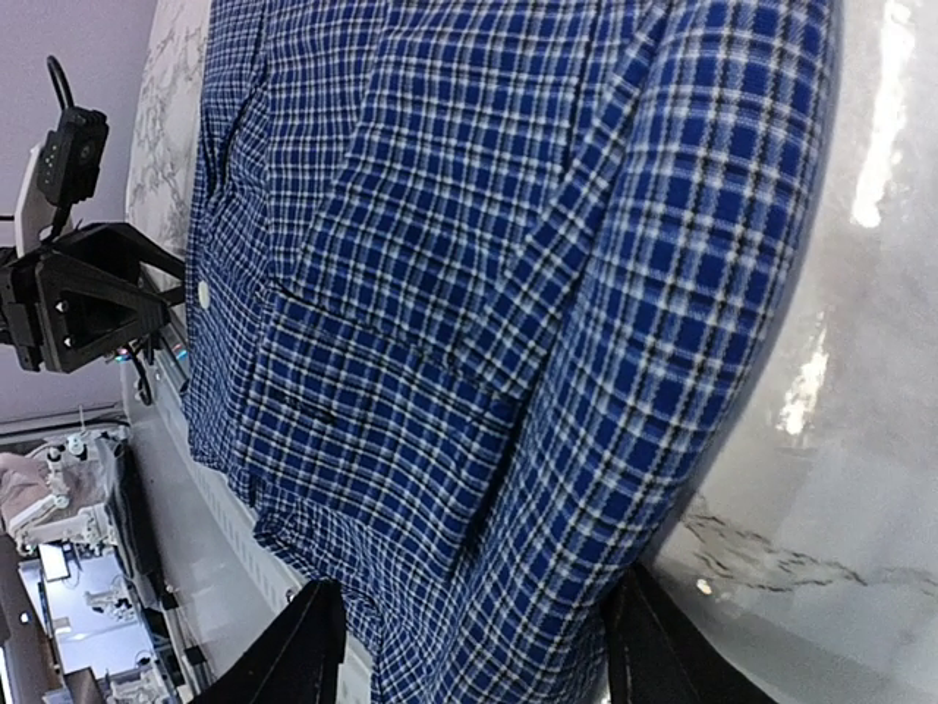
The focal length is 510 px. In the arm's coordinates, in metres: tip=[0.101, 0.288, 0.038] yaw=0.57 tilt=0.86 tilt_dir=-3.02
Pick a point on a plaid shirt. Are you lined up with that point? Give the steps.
Plaid shirt: pixel (496, 231)
Spot straight below the gripper: (485, 591)
Offset right in the image ≈ -0.010 m (measured in the arm's xy plane; from this camera angle, the point appears right of the landing spot)
Offset up in the image ≈ 0.075 m
Image right, in the arm's axes = (cos(yaw), sin(yaw)) = (cos(0.57), sin(0.57)) = (0.842, 0.540)
Image up, in the arm's axes = (-sin(yaw), cos(yaw)) = (-0.540, 0.842)
Move = offset right × image right + offset up × image up = -0.010 × (0.842, 0.540) + 0.075 × (-0.540, 0.842) = (-0.049, 0.058) m
New position = tip + move = (0.101, 0.288) + (-0.049, 0.058) = (0.052, 0.346) m
Length of the move = √((-0.049)² + 0.058²) = 0.076 m
Lined up (within 0.02 m)? 0.076 ≥ 0.02, so no
